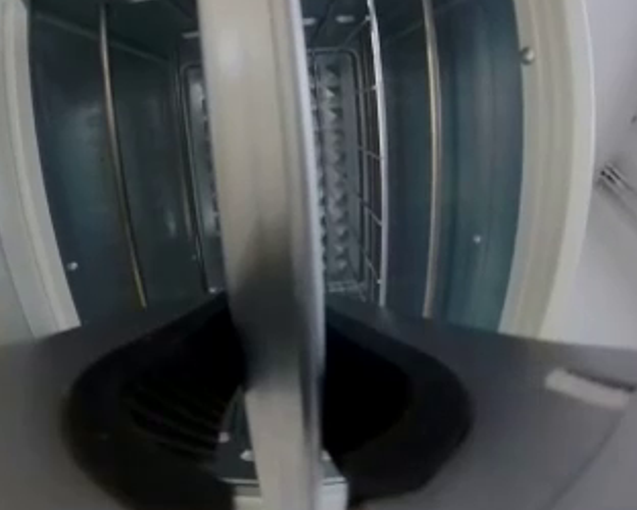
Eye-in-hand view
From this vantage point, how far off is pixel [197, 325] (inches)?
3.3 inches or so.
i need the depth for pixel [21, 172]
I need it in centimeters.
About 8.5 centimeters.
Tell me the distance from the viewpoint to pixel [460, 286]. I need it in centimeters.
Around 19.0 centimeters.
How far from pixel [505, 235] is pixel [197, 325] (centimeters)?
13.7 centimeters or so.
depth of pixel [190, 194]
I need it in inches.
Pixel [190, 194] sits about 12.3 inches away.
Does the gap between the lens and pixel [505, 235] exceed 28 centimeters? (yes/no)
No.
